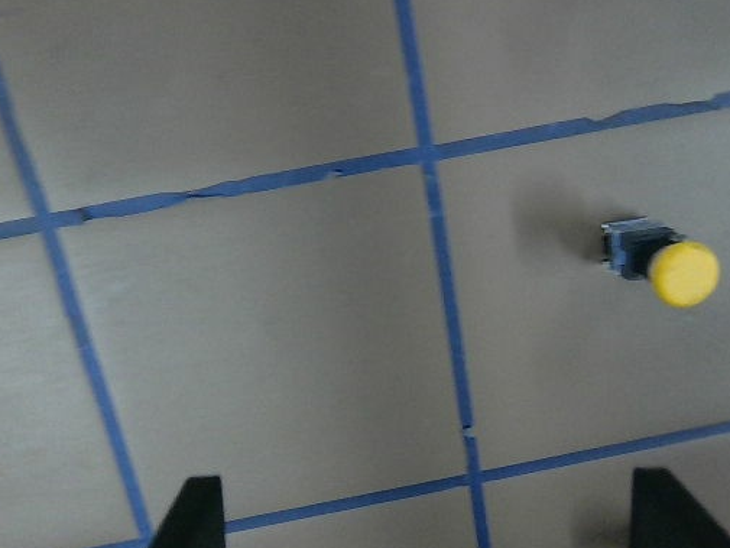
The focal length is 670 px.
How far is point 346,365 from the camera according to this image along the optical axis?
0.459 metres

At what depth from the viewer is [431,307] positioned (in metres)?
0.450

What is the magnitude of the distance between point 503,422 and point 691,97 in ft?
0.825

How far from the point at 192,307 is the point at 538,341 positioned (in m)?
0.234

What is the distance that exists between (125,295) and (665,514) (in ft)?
1.213

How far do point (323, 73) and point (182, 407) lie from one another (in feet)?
0.787

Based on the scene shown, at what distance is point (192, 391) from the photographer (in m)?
0.457

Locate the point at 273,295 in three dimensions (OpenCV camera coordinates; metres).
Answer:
(-0.059, 0.014, 0.439)

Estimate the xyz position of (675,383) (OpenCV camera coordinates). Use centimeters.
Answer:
(22.3, 7.9, 48.4)

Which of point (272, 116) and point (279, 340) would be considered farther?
point (279, 340)

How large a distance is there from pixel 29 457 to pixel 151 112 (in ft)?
0.824

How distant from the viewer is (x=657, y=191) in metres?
0.437

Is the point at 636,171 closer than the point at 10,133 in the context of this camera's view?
No

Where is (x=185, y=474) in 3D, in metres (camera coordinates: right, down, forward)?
(-0.125, 0.140, 0.477)

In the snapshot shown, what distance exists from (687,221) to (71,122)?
0.395 m

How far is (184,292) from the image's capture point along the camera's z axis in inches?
17.09

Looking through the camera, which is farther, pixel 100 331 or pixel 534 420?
pixel 534 420

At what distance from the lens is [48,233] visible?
1.361ft

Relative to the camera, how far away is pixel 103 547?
490 millimetres

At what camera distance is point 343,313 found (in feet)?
1.467

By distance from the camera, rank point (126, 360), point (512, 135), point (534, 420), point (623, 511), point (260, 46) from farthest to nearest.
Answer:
point (623, 511), point (534, 420), point (126, 360), point (512, 135), point (260, 46)

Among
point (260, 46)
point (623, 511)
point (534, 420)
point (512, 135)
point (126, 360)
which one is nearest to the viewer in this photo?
point (260, 46)

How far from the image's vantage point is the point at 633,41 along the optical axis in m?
0.404
